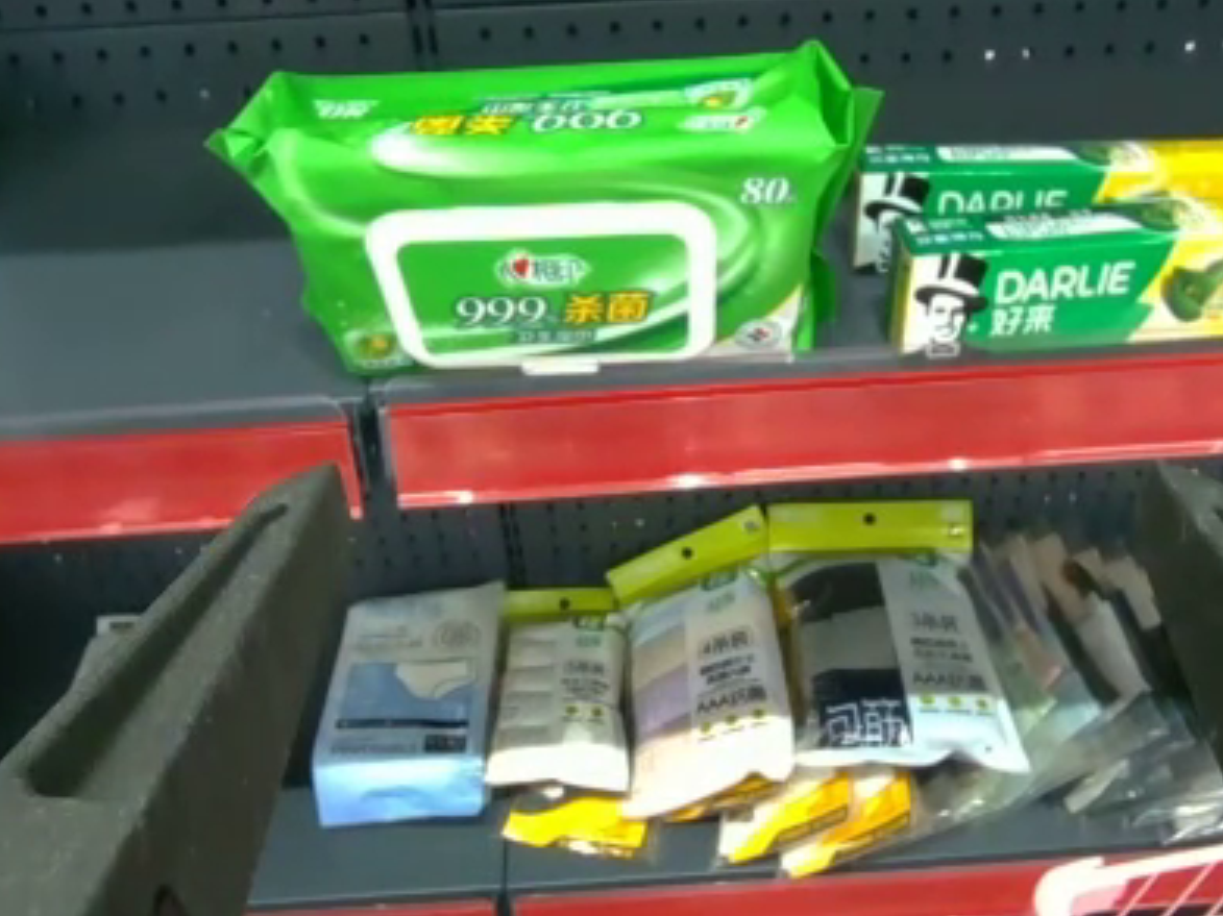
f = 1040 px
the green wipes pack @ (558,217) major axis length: 17.8 centimetres
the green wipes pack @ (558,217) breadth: 10.2 centimetres
